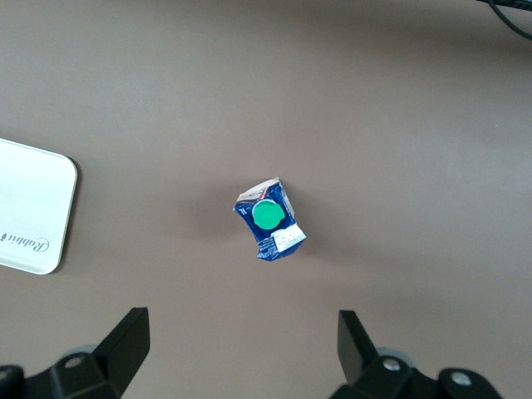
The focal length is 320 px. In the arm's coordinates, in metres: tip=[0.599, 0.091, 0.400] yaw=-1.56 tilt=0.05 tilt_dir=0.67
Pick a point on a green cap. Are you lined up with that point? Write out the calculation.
Green cap: pixel (268, 214)
Where the gripper would land: (262, 237)
Offset right in the image ≈ 0.008 m
Offset up in the image ≈ 0.028 m
Image right, in the arm's axes = (cos(yaw), sin(yaw)) = (cos(-1.56), sin(-1.56)) = (0.011, -1.000)
Image up, in the arm's axes = (-sin(yaw), cos(yaw)) = (1.000, 0.011)
Move = offset right × image right + offset up × image up = 0.008 × (0.011, -1.000) + 0.028 × (1.000, 0.011) = (0.028, -0.008) m
Target = tip + move = (0.599, 0.091) + (0.028, -0.008) = (0.627, 0.083) m
Distance to move = √(0.028² + (-0.008)²) = 0.029 m
Lined up (within 0.02 m)? 0.029 ≥ 0.02, so no
